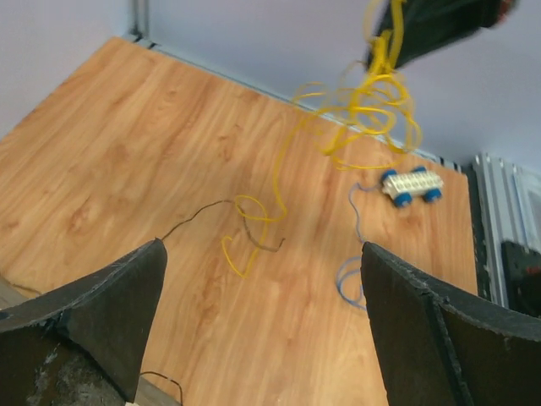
Looking through the camera, the spot at pixel (231, 132) is about 59.6 centimeters away.
The depth of the spot at pixel (265, 178) is 55.8 centimeters.
Between the spot at pixel (419, 102) and the spot at pixel (85, 389), the one that lies farther from the camera is the spot at pixel (419, 102).
